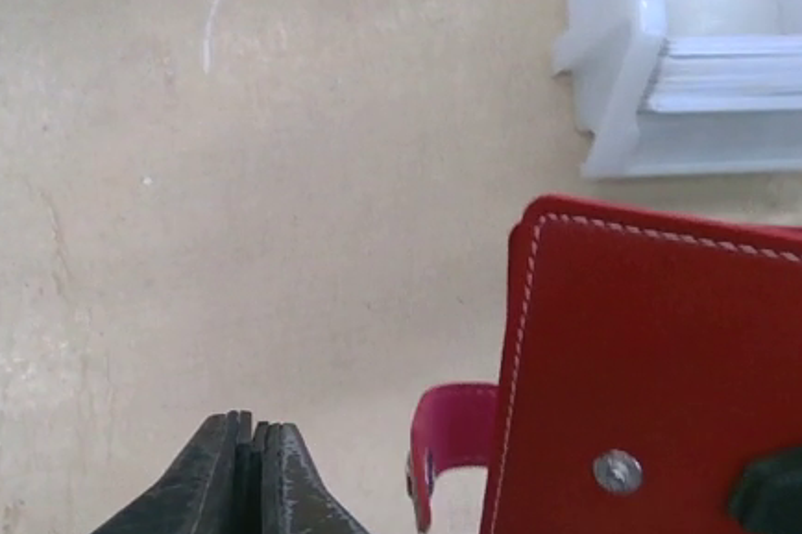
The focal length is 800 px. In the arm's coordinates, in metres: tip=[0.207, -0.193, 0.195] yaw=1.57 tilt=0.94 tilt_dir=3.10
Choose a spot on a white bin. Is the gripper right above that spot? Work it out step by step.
White bin: at (610, 23)
Going straight down, the gripper lands at: (243, 407)
Error right in the image ≈ 0.132 m
Error up in the image ≈ 0.144 m
Image right, in the arm's axes = (cos(yaw), sin(yaw)) = (cos(1.57), sin(1.57)) = (0.001, 1.000)
Image up, in the arm's axes = (-sin(yaw), cos(yaw)) = (-1.000, 0.001)
Move = error right × image right + error up × image up = 0.132 × (0.001, 1.000) + 0.144 × (-1.000, 0.001) = (-0.144, 0.132) m
New position = tip + move = (0.207, -0.193) + (-0.144, 0.132) = (0.063, -0.061) m
Length of the move = √((-0.144)² + 0.132²) = 0.195 m
Lined up (within 0.02 m)? 0.195 ≥ 0.02, so no
